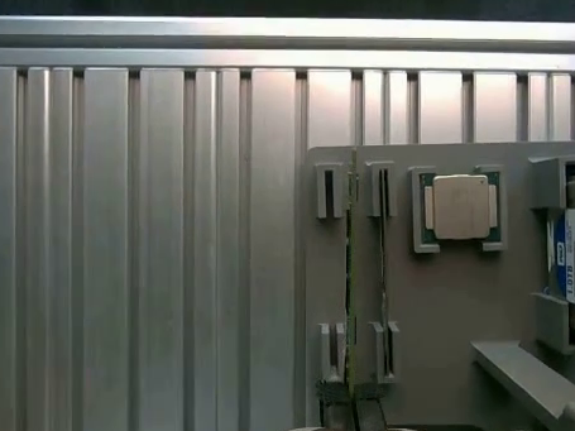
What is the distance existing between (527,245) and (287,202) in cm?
17.3

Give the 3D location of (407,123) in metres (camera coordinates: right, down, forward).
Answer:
(0.087, -0.066, 0.353)

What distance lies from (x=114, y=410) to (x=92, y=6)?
111.7 cm

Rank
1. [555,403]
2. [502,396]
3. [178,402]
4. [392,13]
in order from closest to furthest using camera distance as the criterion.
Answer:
[555,403] < [502,396] < [178,402] < [392,13]

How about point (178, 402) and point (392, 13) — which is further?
point (392, 13)

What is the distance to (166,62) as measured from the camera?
1.183ft

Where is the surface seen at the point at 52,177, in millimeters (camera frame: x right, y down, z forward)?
(-167, -27, 366)

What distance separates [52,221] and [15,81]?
0.340ft

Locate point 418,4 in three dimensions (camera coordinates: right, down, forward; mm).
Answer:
(323, -520, 1195)

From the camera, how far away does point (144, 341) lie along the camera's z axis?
1.189ft

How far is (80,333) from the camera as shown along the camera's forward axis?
14.36 inches

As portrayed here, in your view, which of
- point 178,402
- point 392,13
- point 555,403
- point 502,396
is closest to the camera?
point 555,403

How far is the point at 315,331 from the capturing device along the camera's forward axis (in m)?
0.350

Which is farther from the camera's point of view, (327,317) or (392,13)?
(392,13)

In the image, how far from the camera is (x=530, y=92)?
0.347 meters

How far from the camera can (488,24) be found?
349mm

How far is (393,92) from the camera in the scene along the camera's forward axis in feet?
1.158

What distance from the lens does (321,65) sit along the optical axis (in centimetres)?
35.5

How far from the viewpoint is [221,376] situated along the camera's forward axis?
1.179ft

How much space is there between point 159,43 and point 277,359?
242 mm

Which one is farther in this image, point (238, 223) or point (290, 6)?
point (290, 6)

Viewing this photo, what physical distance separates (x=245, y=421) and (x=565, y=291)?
0.775 ft

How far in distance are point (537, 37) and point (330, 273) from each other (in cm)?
22.7
